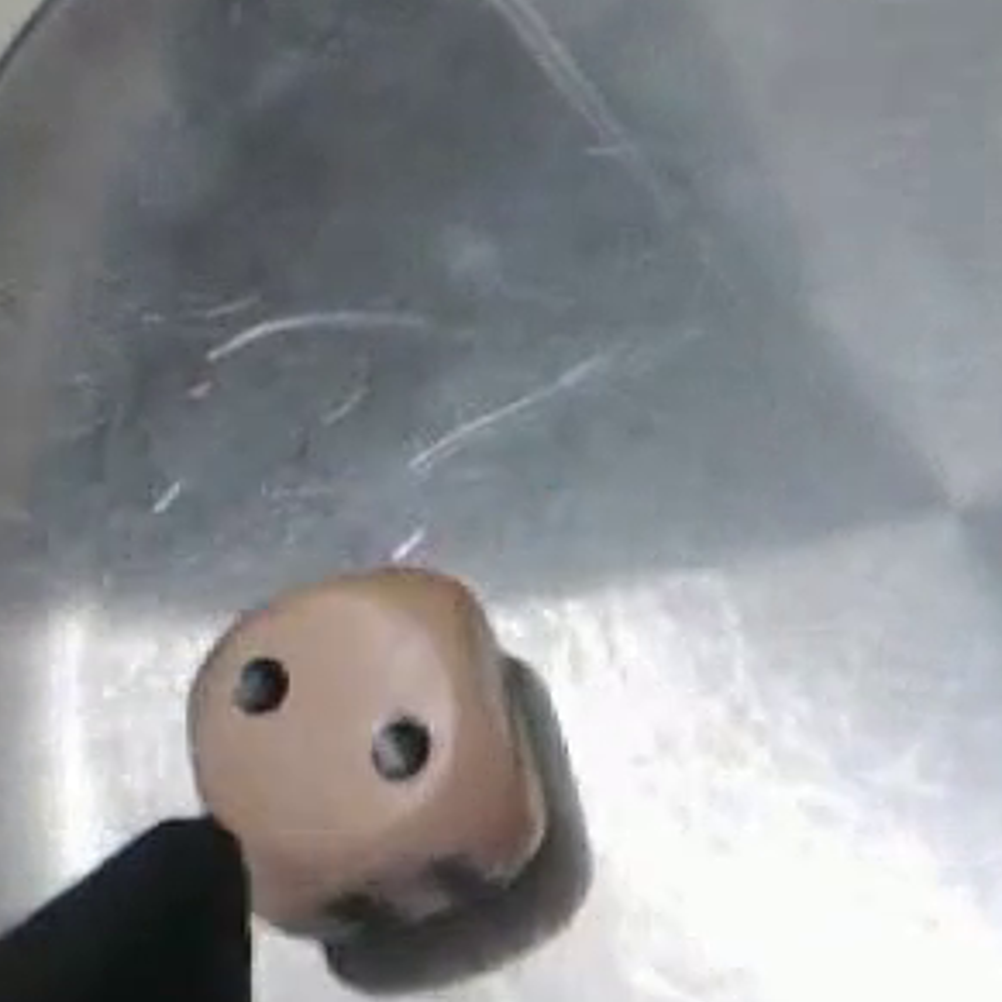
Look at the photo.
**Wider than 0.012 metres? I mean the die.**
yes

